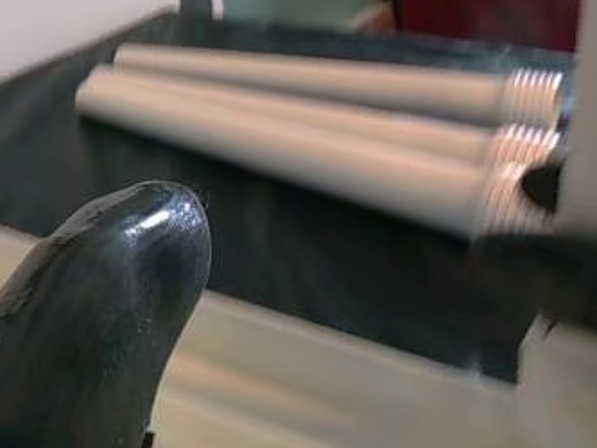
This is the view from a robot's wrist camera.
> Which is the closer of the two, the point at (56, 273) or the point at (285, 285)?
point at (56, 273)
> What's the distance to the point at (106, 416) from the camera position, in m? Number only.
0.075
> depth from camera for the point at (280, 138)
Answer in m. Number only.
0.507
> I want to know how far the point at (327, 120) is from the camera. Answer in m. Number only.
0.505
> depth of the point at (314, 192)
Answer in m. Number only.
0.498
